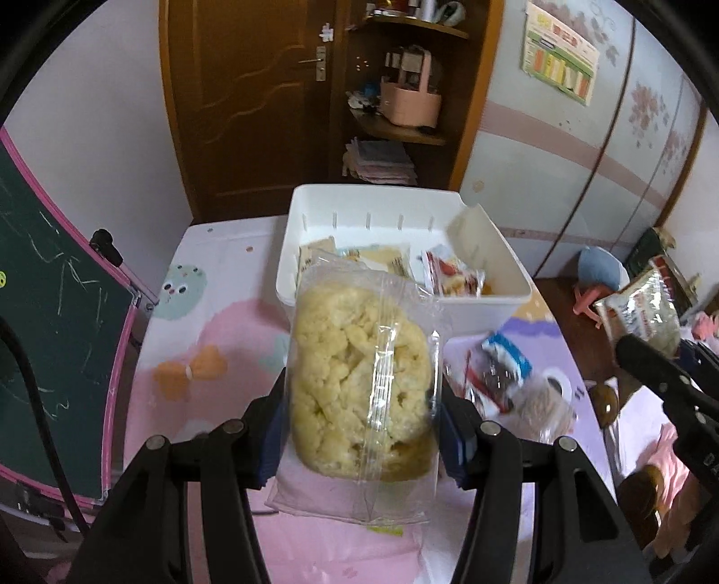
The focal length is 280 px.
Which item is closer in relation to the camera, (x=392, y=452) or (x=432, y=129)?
(x=392, y=452)

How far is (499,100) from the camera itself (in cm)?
62.1

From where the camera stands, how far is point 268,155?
126.6 centimetres

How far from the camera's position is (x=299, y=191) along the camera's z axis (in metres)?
0.41

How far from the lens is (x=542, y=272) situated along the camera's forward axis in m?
1.39

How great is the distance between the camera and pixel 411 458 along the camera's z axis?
86mm

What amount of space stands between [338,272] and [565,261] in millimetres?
1811

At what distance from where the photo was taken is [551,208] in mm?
1011

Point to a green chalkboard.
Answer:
(50, 288)

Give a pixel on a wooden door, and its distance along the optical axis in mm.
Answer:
[252, 90], 959 mm

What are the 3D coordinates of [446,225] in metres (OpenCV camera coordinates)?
(0.168, -0.150, 0.489)

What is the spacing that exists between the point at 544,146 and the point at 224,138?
1.49 m

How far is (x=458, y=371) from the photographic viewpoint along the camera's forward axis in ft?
1.07

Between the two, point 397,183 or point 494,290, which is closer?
point 494,290

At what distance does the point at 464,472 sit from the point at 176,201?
5.355 feet

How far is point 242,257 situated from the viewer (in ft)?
1.39

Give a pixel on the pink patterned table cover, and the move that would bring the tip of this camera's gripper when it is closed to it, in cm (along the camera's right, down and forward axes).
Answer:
(216, 333), offset (-18.8, 0.4, 20.4)

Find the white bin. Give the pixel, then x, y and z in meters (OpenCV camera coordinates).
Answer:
(315, 211), at (-0.072, -0.157, 0.447)

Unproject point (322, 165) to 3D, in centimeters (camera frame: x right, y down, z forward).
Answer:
(-19.1, -76.3, 138.1)

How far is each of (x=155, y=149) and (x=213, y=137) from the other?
33.0cm

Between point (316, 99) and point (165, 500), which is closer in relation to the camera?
point (165, 500)
